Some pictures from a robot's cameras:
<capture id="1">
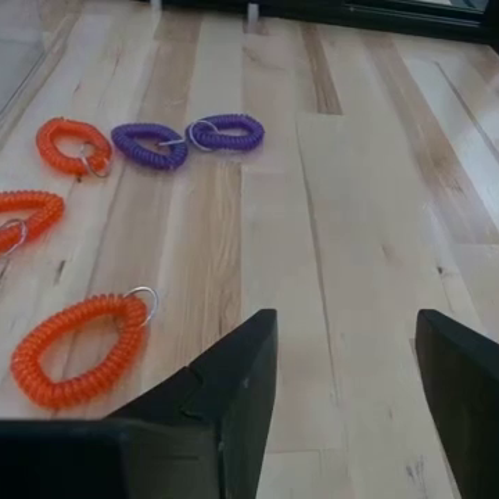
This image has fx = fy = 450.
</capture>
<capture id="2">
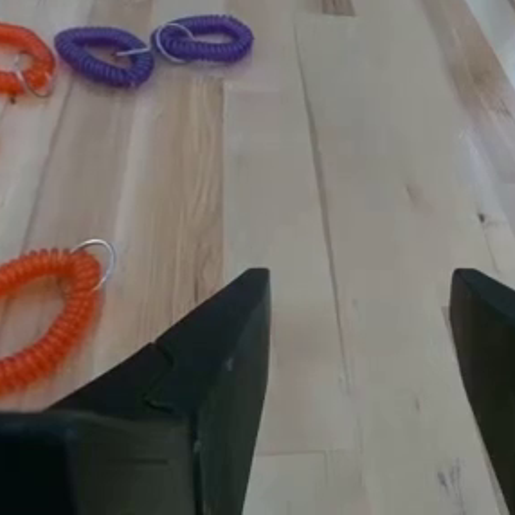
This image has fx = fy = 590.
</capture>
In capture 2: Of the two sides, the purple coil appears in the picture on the left.
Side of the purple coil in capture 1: left.
